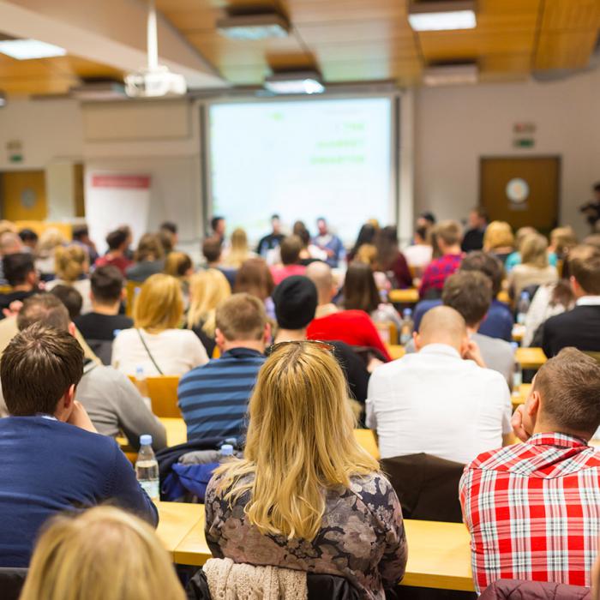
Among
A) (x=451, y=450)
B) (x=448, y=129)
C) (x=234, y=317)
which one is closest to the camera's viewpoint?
(x=451, y=450)

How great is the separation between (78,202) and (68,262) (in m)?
8.55

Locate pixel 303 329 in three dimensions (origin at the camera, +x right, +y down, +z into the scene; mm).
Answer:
(20, 152, 3883)

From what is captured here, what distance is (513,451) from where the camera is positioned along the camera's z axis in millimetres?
2076

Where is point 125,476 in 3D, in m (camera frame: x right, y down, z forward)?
(-0.47, 0.48, 2.04)

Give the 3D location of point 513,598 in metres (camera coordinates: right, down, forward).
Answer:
(0.44, 0.62, 1.56)

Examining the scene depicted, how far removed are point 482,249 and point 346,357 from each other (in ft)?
24.6

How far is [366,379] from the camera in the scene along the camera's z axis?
12.3 ft

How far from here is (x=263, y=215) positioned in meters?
13.2

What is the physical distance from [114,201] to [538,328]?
1002 cm

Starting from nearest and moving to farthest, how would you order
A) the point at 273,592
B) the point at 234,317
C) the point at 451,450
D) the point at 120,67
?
the point at 273,592 → the point at 451,450 → the point at 234,317 → the point at 120,67

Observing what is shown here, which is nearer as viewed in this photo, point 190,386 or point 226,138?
point 190,386

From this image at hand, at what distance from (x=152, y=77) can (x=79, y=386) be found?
4.62 metres

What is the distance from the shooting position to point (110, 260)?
8.42m

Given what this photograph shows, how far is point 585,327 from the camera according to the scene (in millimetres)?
4125

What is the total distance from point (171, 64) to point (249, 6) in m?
1.78

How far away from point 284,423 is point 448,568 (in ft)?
2.40

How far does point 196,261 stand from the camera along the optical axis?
43.8 feet

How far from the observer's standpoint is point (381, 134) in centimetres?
1242

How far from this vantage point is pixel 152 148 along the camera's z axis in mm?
13305

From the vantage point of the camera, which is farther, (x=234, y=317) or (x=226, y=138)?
(x=226, y=138)

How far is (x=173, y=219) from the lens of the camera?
13.5 metres

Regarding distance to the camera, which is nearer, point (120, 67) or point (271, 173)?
point (120, 67)
